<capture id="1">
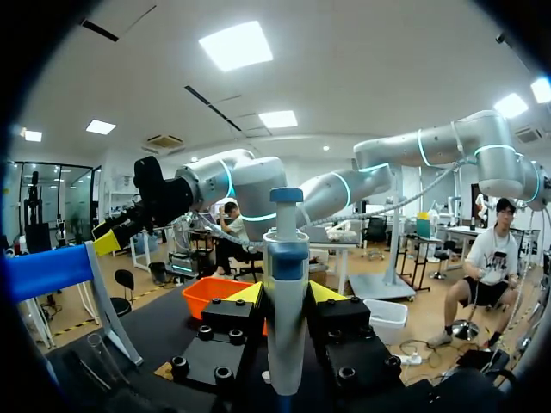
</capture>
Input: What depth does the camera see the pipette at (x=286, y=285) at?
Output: 0.09 metres.
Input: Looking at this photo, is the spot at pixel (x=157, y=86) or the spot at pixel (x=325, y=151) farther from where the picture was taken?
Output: The spot at pixel (x=325, y=151).
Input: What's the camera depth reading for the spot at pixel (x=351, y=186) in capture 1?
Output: 0.41 metres.
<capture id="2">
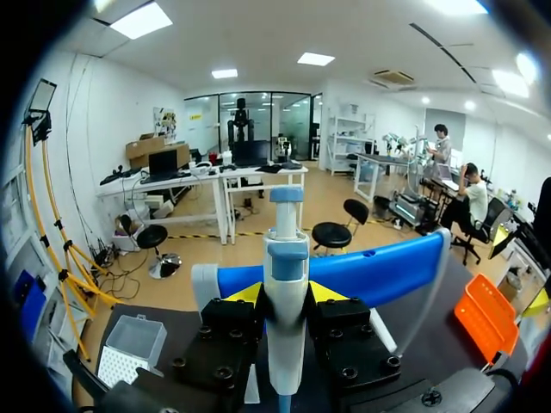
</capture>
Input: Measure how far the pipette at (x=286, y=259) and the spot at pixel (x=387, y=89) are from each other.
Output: 5.46 metres.
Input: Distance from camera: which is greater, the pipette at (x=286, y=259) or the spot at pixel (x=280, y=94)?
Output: The spot at pixel (x=280, y=94).
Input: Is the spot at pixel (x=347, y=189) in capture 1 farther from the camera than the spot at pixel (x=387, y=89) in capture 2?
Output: No.
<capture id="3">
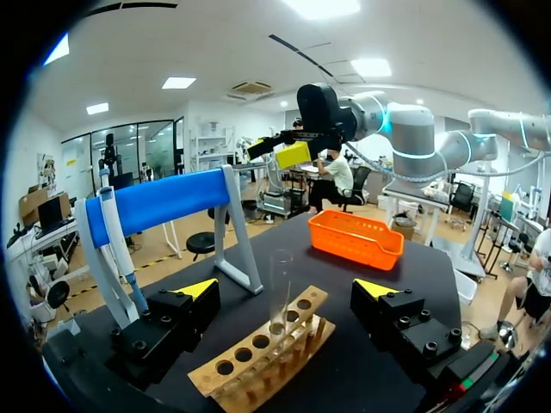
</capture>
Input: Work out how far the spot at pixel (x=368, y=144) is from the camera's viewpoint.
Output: 4.50 metres.
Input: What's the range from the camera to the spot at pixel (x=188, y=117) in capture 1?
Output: 2.48 metres.
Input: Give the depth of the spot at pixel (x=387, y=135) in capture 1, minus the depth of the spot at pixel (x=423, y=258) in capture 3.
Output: 2.71 metres.
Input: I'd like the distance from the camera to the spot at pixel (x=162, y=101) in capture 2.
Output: 2.86 metres.
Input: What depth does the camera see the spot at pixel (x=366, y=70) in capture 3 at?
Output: 2.12 metres.
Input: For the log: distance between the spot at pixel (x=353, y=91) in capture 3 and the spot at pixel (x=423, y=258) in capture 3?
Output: 4.17 metres.
